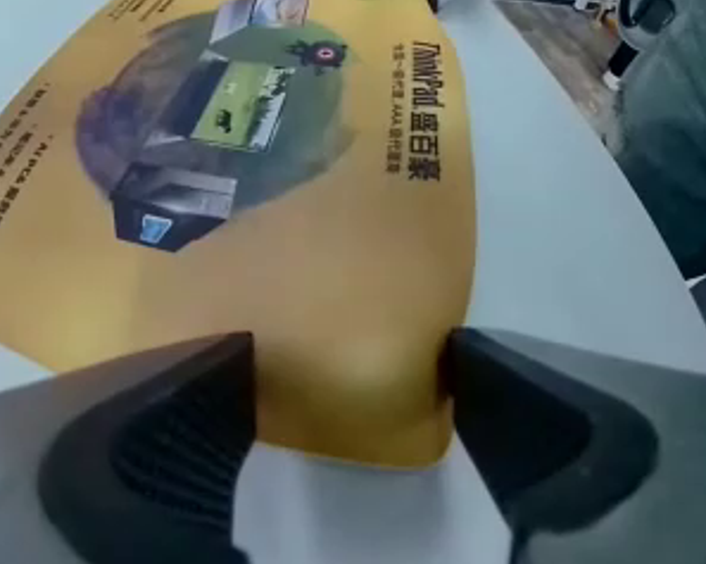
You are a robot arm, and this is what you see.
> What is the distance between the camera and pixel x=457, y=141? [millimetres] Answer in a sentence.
Along the camera's viewing axis, pixel x=457, y=141 is 150 millimetres out.
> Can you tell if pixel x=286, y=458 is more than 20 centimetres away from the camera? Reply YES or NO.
NO
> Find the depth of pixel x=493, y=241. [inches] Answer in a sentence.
Along the camera's viewing axis, pixel x=493, y=241 is 5.3 inches out.
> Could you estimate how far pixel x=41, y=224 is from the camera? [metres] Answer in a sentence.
The depth of pixel x=41, y=224 is 0.119 metres.
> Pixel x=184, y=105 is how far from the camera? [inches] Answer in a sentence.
The camera sees pixel x=184, y=105 at a depth of 5.7 inches.
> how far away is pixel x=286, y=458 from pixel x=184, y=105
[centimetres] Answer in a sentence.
The 3D distance between pixel x=184, y=105 and pixel x=286, y=458 comes to 15.0 centimetres.
